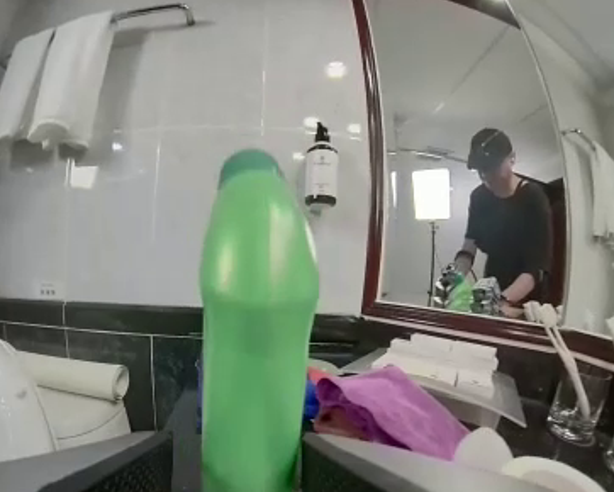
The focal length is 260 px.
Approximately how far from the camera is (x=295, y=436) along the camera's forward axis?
2.67 inches

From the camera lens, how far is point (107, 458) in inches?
1.65

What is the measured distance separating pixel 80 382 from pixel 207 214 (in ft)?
1.499

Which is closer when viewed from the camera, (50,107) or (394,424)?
(394,424)

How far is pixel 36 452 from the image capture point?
0.538 feet

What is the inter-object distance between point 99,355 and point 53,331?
143 mm

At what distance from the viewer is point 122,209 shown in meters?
0.468

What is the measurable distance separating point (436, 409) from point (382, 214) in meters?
0.403

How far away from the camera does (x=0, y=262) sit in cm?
37.0

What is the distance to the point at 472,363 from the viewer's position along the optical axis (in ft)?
1.243

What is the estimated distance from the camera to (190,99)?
525mm

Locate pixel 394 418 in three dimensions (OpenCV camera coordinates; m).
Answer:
(0.093, 0.159, 0.215)

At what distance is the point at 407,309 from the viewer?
518mm

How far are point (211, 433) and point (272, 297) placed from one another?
48 mm

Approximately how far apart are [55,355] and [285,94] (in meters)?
0.840

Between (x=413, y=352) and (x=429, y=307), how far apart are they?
10.7 cm

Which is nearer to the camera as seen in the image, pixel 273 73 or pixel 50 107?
pixel 50 107

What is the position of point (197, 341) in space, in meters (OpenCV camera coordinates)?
(-0.226, 0.200, 0.478)

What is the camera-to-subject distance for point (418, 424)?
211mm

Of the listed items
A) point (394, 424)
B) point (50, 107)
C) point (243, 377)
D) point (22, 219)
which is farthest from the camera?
point (22, 219)

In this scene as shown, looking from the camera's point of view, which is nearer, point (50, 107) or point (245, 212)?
point (245, 212)

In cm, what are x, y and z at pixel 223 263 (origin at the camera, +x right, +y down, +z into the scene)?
(-2.3, 0.5, 6.9)

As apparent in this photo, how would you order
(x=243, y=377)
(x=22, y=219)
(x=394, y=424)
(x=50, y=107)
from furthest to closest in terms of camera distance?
(x=22, y=219) > (x=50, y=107) > (x=394, y=424) > (x=243, y=377)
